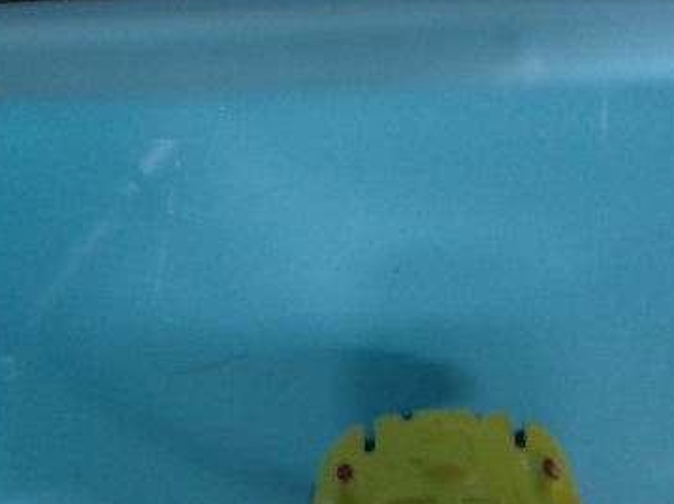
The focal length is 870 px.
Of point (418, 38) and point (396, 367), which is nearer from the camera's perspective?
point (418, 38)

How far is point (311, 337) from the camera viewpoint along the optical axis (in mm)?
171

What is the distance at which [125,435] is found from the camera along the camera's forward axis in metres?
0.186

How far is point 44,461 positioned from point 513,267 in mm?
109

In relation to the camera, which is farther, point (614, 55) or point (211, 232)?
point (211, 232)

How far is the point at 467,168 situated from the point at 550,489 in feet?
0.182

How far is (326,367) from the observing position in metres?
0.173

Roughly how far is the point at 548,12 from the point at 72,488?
14.0 cm

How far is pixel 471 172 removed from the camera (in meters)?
0.153

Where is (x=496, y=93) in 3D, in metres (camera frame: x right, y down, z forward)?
(0.027, -0.027, 0.146)

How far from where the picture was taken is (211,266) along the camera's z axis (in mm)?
167

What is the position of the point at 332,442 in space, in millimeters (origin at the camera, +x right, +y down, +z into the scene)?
(-1, 39, 179)

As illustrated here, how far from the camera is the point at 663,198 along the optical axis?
150 millimetres

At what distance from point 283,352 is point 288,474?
29 millimetres

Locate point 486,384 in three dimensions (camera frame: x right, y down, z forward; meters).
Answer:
(0.029, 0.026, 0.169)

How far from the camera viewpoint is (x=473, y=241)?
0.158 metres

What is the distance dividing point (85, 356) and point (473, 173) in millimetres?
87

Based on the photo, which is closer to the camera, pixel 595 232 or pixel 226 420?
pixel 595 232

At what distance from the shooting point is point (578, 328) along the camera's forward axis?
0.162 meters

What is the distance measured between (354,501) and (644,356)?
6.4 centimetres

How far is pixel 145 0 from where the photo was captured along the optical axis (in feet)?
0.495
